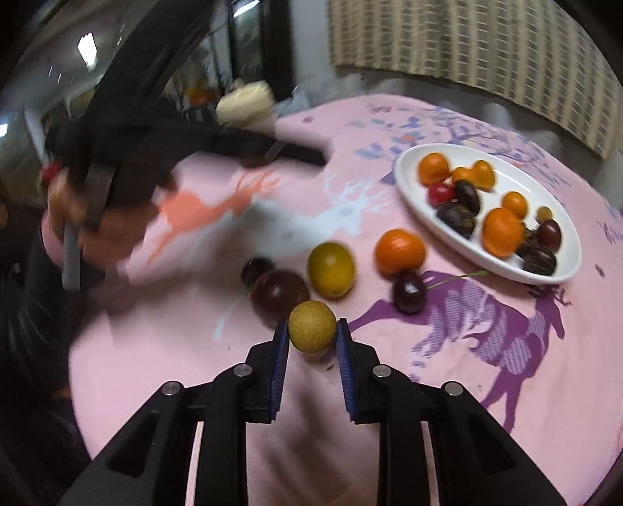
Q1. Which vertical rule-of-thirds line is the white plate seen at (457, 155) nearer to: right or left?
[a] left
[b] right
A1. b

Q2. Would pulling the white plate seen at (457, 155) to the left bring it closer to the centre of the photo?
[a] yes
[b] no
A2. a

